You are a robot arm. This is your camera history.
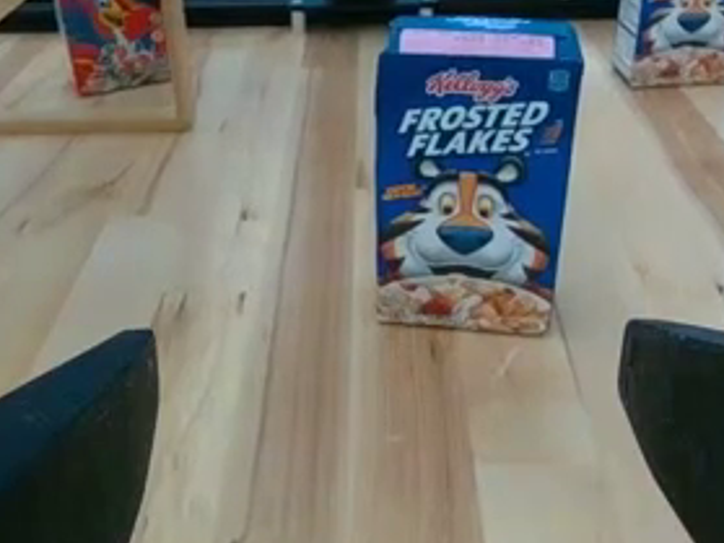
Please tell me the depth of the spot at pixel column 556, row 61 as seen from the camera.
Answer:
Looks like 30.8 centimeters.
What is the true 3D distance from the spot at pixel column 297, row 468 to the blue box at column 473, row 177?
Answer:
My estimate is 13.1 centimeters.
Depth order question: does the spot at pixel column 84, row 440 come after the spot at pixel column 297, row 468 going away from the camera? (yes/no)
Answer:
no
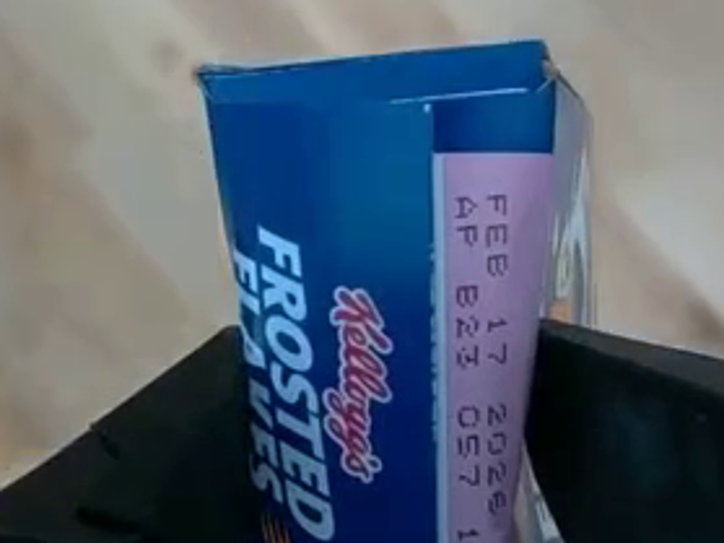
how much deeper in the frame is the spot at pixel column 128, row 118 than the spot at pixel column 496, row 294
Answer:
Looks like 30.5 centimeters.
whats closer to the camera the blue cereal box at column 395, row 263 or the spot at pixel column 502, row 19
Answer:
Looks like the blue cereal box at column 395, row 263.
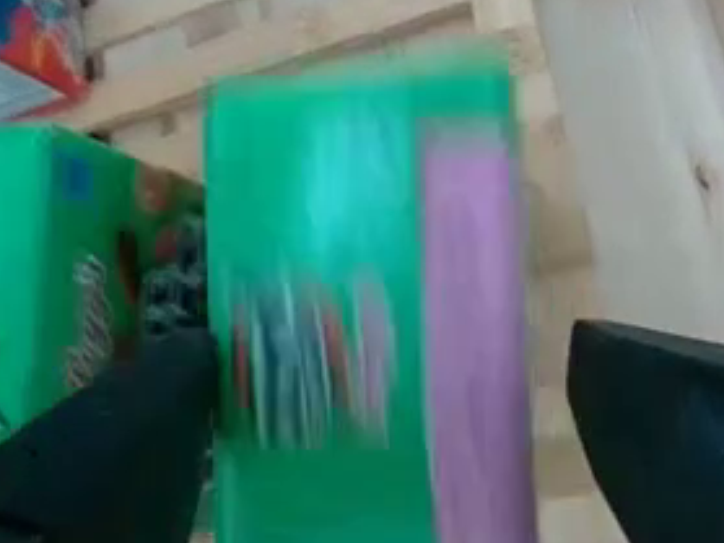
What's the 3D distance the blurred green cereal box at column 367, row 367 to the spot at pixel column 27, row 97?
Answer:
Close to 19.3 centimeters.
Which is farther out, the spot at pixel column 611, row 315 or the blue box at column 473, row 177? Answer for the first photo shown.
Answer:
It's the spot at pixel column 611, row 315.
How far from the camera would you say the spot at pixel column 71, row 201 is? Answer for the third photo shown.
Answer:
It's about 12.6 centimeters away.
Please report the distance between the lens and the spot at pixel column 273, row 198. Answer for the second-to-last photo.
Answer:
Roughly 8.0 centimeters from the viewpoint.
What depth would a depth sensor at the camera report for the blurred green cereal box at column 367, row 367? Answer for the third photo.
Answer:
The blurred green cereal box at column 367, row 367 sits about 11.0 centimeters away.
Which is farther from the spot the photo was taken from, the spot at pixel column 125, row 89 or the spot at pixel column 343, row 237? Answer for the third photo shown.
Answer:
Farther: the spot at pixel column 125, row 89
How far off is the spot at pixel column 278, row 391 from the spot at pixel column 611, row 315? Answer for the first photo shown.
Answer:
approx 15.5 centimeters
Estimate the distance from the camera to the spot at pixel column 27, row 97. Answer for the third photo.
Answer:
It's about 25.6 centimeters away.
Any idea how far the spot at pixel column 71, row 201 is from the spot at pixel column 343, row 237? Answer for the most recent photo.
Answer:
Looks like 4.5 centimeters.
